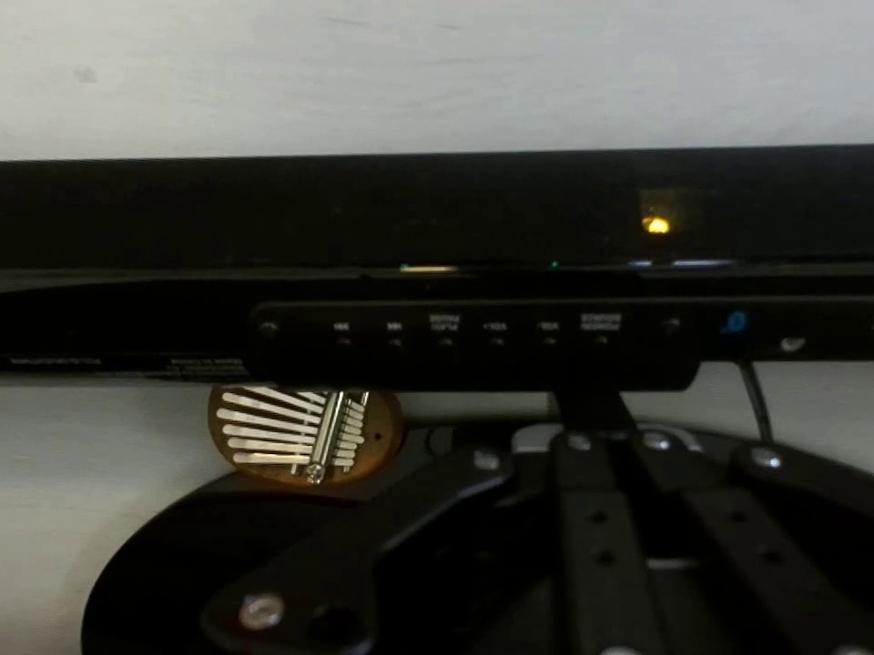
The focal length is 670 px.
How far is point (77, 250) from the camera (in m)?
0.179
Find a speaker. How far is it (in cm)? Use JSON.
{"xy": [148, 217], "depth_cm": 18.8}
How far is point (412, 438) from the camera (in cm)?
25.8
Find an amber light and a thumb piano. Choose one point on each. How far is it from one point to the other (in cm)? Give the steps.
Amber light: at (657, 226), depth ≈ 17.3 cm
Thumb piano: at (305, 437), depth ≈ 23.5 cm
Offset across the image ≈ 12.4 cm
Depth offset = 23.5 - 17.3 = 6.2 cm
Straight-line distance = √(offset across the image² + depth offset²) = √(12.4² + 6.2²) = 13.9 cm
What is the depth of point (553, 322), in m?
0.165
